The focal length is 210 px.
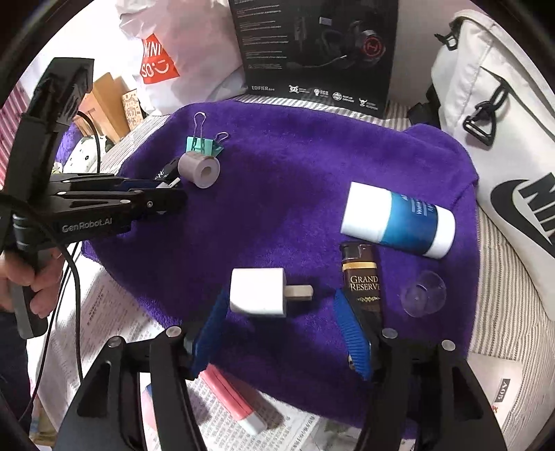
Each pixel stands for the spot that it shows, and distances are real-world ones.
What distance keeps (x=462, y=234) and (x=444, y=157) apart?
73 mm

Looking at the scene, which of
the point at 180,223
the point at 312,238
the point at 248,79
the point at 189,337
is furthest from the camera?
the point at 248,79

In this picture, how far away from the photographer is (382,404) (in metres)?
0.041

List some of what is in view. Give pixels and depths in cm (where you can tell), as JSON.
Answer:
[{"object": "pink tube", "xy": [231, 399], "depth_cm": 9.3}, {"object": "purple towel", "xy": [295, 180], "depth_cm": 17.6}, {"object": "dark lighter", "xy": [361, 278], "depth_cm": 12.1}, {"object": "clear suction cup", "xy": [423, 293]}, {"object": "white charger block", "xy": [258, 293], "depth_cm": 10.8}]

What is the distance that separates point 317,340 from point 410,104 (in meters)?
0.353

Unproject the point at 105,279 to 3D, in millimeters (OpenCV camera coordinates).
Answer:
(-177, 44, 156)

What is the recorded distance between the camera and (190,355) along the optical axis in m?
0.065

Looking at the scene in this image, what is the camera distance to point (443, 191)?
0.455 ft

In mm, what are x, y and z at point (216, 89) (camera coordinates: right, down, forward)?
(-103, -229, 265)

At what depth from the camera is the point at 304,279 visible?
0.445 ft

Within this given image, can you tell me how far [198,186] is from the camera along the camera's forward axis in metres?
0.176

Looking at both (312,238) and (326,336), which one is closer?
(326,336)

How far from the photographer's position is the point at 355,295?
11.7 cm

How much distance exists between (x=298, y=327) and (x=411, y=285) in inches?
3.15

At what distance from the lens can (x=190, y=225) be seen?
16.7cm

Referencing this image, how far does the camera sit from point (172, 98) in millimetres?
254

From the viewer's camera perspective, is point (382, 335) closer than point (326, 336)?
Yes

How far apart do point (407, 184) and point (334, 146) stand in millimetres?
76
